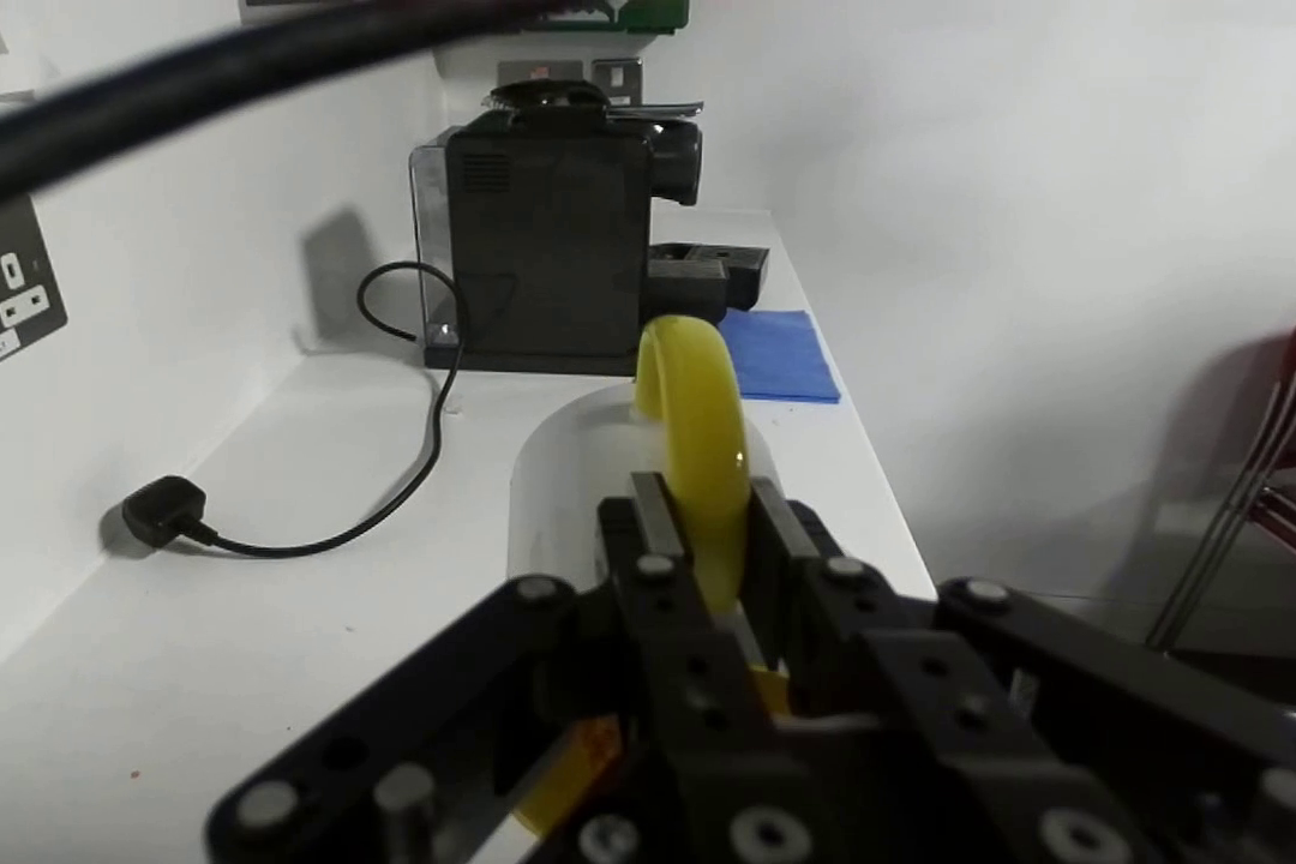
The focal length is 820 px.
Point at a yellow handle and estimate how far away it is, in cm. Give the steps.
Location: (688, 388)
Endpoints: (665, 472), (745, 452)
Size in pixels = √((745 − 665)² + (472 − 452)²) = 82 px
Actual size ≈ 1.6 cm
Depth = focal length × actual size / size in pixels = 820 × 1.6 / 82 = 16.0 cm
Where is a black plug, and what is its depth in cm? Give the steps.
Location: (165, 505)
Endpoints: (164, 477), (170, 542)
Size in pixels = √((170 − 164)² + (542 − 477)²) = 65 px
Actual size ≈ 4.7 cm
Depth = focal length × actual size / size in pixels = 820 × 4.7 / 65 = 59.3 cm
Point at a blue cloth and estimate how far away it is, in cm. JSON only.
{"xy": [773, 340], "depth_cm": 91.8}
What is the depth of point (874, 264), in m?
1.427
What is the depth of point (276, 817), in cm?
8.0
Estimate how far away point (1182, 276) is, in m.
1.358
